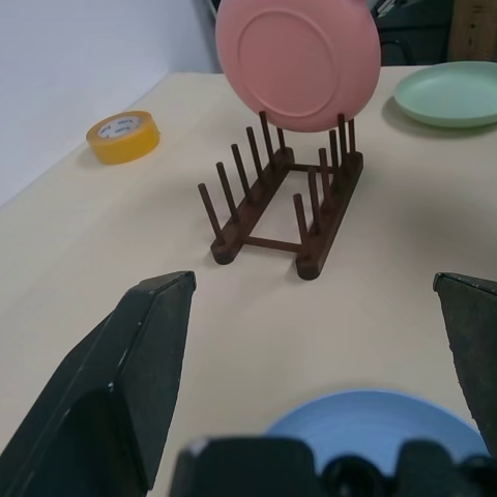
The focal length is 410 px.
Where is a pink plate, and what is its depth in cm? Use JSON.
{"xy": [300, 59], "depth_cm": 37.6}
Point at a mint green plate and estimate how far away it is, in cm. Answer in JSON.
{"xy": [455, 93], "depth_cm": 60.2}
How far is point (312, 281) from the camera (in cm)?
39.5
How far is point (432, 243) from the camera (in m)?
0.402
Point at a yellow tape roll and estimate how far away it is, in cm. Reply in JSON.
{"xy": [121, 139], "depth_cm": 60.5}
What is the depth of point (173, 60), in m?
0.865
